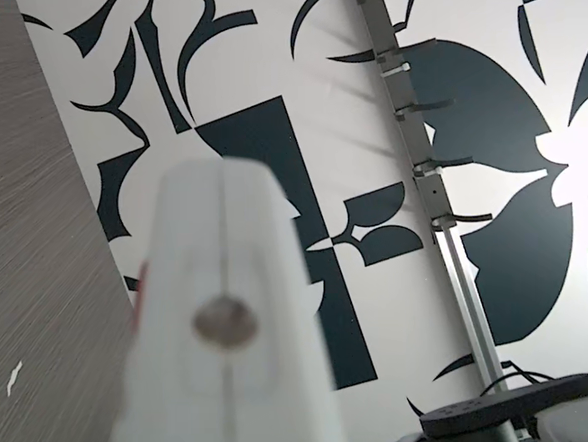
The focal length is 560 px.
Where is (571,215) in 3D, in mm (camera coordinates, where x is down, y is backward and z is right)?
(-16, -842, 371)

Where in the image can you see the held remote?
(222, 414)

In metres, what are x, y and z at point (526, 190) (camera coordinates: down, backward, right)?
(-0.048, -0.829, 0.311)

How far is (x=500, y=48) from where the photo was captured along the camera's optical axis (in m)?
0.77

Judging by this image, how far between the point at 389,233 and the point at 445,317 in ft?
0.47

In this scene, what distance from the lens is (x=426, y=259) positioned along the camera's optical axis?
86.1 centimetres

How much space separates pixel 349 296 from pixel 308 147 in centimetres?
21.8

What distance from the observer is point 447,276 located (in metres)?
0.87

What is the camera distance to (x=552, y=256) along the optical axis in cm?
86.0

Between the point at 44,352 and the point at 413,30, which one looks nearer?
the point at 44,352

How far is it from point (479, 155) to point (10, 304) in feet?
2.03

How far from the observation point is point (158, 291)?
0.07m

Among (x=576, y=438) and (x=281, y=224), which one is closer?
(x=281, y=224)

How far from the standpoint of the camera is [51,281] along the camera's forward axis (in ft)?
2.00

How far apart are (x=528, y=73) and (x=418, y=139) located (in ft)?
0.55

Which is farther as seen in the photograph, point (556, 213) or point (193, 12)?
point (556, 213)

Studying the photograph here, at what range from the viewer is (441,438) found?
46.5 cm

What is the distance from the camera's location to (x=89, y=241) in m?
0.73
